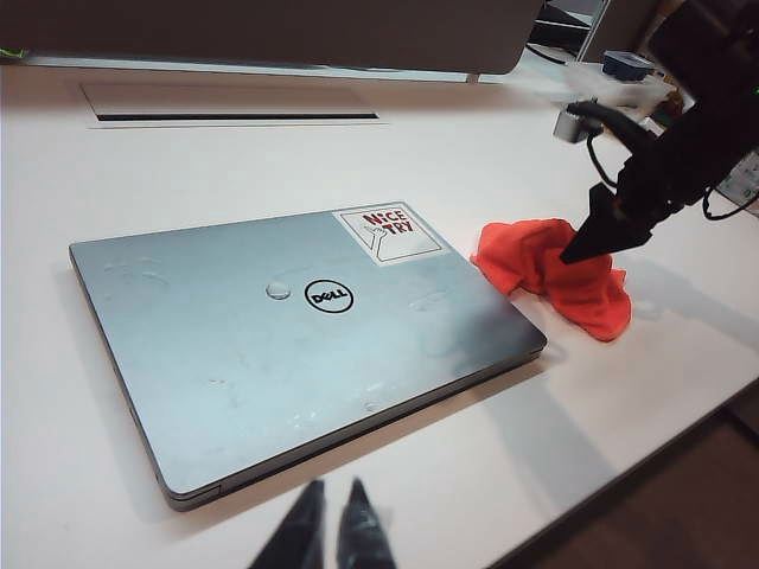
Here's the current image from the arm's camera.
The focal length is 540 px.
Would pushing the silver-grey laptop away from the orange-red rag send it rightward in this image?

no

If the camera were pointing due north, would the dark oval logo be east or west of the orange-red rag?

west

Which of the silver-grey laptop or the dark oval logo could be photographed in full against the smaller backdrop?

the dark oval logo

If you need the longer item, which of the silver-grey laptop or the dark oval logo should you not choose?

the dark oval logo

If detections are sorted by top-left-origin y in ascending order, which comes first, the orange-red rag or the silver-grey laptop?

the orange-red rag

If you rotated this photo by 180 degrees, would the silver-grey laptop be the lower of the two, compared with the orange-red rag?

no

